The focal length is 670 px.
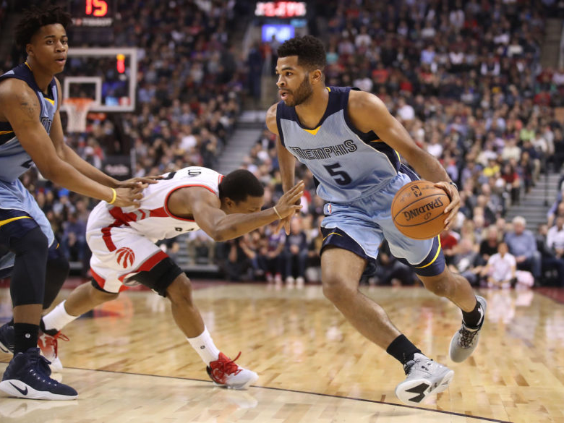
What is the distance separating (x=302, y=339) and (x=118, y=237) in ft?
7.66

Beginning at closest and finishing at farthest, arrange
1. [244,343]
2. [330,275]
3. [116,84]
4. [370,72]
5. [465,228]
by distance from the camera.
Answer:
1. [330,275]
2. [244,343]
3. [116,84]
4. [465,228]
5. [370,72]

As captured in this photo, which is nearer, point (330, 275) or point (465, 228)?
point (330, 275)

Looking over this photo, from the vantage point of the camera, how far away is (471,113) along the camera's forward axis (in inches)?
632

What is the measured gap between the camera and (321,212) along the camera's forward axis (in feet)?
42.5

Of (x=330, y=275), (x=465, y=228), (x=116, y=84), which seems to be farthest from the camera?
(x=465, y=228)

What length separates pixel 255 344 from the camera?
5.59 metres

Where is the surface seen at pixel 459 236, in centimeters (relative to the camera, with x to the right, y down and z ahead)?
(324, 45, 1215)

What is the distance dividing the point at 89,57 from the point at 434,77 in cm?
1101

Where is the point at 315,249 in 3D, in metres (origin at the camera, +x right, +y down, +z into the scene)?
(0.63, 0.71, 12.42)

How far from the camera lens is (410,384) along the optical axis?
318 centimetres

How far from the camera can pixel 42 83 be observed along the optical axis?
3.79m

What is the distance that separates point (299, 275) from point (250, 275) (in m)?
0.99

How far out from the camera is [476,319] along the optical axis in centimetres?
428

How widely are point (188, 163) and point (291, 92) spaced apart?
1155 cm

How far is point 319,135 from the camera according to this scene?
3787 millimetres

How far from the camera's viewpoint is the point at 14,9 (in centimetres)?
2202

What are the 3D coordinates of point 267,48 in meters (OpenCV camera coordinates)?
(-0.44, -4.83, 19.77)

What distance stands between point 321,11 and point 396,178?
64.4ft

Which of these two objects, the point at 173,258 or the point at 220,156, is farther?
the point at 220,156

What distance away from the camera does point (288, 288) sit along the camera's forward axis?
37.6 feet

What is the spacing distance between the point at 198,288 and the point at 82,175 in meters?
7.57

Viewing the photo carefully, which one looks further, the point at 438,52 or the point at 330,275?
the point at 438,52
